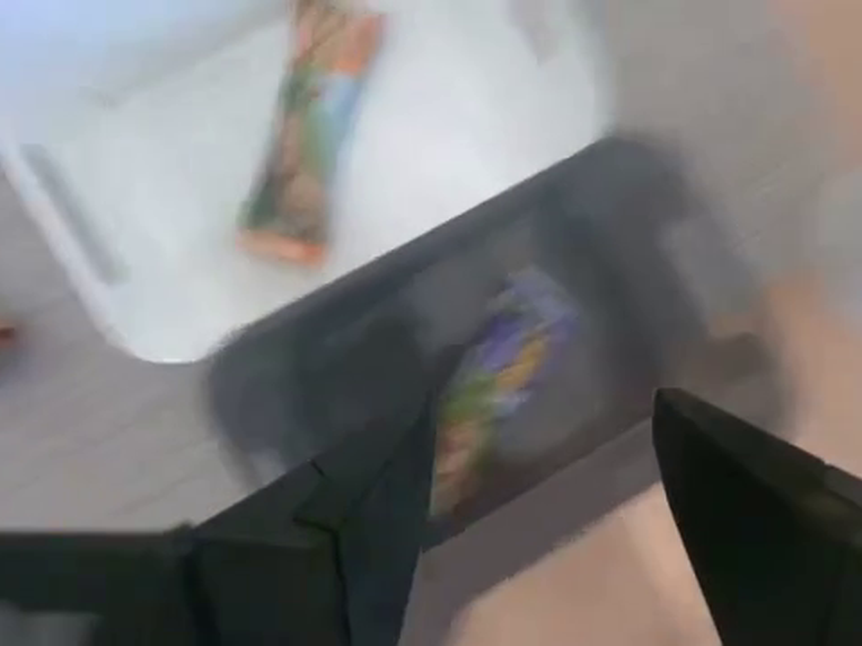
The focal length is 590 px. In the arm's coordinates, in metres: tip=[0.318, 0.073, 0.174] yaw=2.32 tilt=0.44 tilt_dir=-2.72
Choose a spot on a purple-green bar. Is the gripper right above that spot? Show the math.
Purple-green bar: pixel (507, 366)
Going straight down, the gripper lands at: (445, 384)
Offset right in the image ≈ 0.027 m
Offset up in the image ≈ 0.008 m
Image right, in the arm's axes = (cos(yaw), sin(yaw)) = (cos(2.32), sin(2.32)) = (-0.681, 0.732)
Image up, in the arm's axes = (-sin(yaw), cos(yaw)) = (-0.732, -0.681)
Move = offset right × image right + offset up × image up = 0.027 × (-0.681, 0.732) + 0.008 × (-0.732, -0.681) = (-0.024, 0.014) m
New position = tip + move = (0.318, 0.073) + (-0.024, 0.014) = (0.294, 0.087) m
Distance to move = √((-0.024)² + 0.014²) = 0.028 m
Lined up (within 0.02 m)? 0.028 ≥ 0.02, so no
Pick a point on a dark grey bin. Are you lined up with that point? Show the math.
Dark grey bin: pixel (625, 234)
Going straight down, the gripper lands at: (445, 384)
Offset right in the image ≈ 0.084 m
Offset up in the image ≈ 0.072 m
Image right, in the arm's axes = (cos(yaw), sin(yaw)) = (cos(2.32), sin(2.32)) = (-0.681, 0.732)
Image up, in the arm's axes = (-sin(yaw), cos(yaw)) = (-0.732, -0.681)
Move = offset right × image right + offset up × image up = 0.084 × (-0.681, 0.732) + 0.072 × (-0.732, -0.681) = (-0.110, 0.012) m
New position = tip + move = (0.318, 0.073) + (-0.110, 0.012) = (0.208, 0.085) m
Distance to move = √((-0.110)² + 0.012²) = 0.111 m
Lined up (within 0.02 m)? 0.111 ≥ 0.02, so no
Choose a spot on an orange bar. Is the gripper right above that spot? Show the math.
Orange bar: pixel (316, 124)
Going straight down, the gripper lands at: (445, 384)
Offset right in the image ≈ -0.059 m
Offset up in the image ≈ 0.112 m
Image right, in the arm's axes = (cos(yaw), sin(yaw)) = (cos(2.32), sin(2.32)) = (-0.681, 0.732)
Image up, in the arm's axes = (-sin(yaw), cos(yaw)) = (-0.732, -0.681)
Move = offset right × image right + offset up × image up = -0.059 × (-0.681, 0.732) + 0.112 × (-0.732, -0.681) = (-0.042, -0.119) m
New position = tip + move = (0.318, 0.073) + (-0.042, -0.119) = (0.276, -0.046) m
Distance to move = √((-0.042)² + (-0.119)²) = 0.126 m
Lined up (within 0.02 m)? 0.126 ≥ 0.02, so no
